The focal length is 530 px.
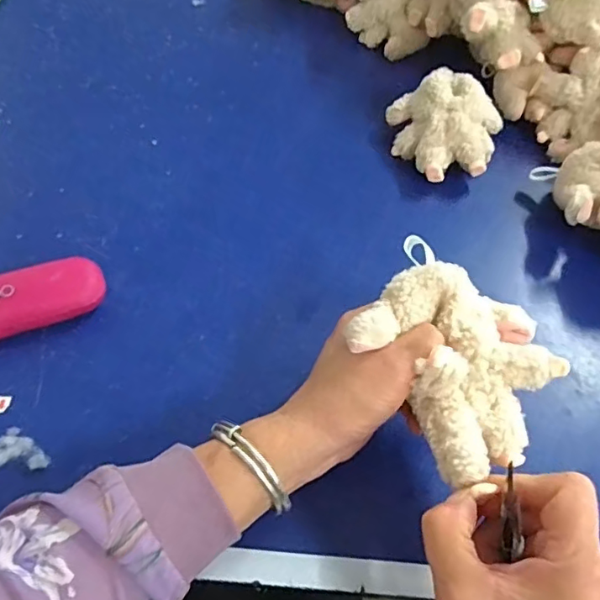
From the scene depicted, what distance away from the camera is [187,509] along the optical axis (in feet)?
0.96

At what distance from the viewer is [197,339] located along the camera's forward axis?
1.408ft

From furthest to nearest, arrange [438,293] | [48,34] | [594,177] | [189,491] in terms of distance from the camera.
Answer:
1. [48,34]
2. [594,177]
3. [438,293]
4. [189,491]

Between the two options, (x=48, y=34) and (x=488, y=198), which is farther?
(x=48, y=34)

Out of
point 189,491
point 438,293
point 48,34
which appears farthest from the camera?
point 48,34

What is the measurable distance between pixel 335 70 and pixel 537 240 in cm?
32.8

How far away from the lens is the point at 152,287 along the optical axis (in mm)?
453

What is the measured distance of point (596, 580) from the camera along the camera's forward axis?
0.23 meters

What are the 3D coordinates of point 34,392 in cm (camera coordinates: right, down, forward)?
(-19.7, 6.9, 39.6)

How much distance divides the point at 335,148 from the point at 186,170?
0.16m

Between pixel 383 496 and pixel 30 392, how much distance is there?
0.879 feet

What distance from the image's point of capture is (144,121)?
1.916 feet

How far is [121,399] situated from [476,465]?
25.2 centimetres

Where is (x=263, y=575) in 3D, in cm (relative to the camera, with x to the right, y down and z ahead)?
(-2.3, 17.0, 33.1)

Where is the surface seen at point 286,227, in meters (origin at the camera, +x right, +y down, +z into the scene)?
(-0.013, -0.069, 0.510)

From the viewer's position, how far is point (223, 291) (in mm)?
459

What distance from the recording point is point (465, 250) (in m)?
0.50

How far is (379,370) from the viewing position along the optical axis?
1.027 ft

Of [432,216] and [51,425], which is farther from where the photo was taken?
[432,216]

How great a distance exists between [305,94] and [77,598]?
54.2 cm

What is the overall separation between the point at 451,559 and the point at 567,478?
6.7cm

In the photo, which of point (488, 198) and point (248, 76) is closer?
point (488, 198)

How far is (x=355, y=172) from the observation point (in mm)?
556
